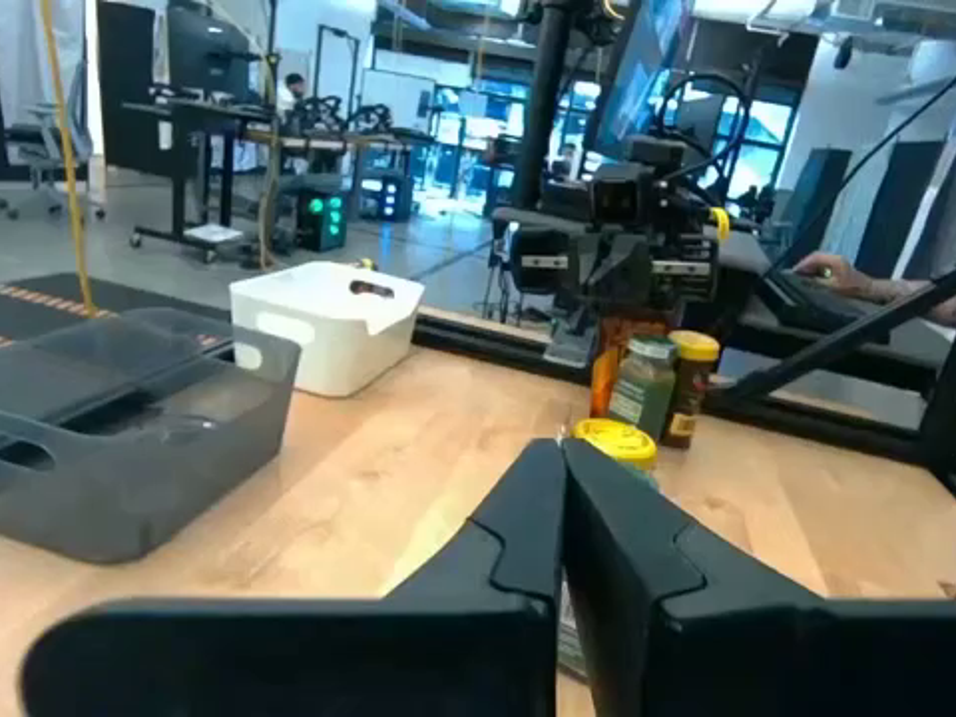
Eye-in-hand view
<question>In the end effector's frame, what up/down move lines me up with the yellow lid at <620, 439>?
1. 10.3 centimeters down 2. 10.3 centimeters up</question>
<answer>1</answer>
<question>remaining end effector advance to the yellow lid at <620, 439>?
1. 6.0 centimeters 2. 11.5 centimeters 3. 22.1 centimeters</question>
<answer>3</answer>
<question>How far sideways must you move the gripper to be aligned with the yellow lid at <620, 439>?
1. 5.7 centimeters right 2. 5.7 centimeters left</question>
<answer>1</answer>
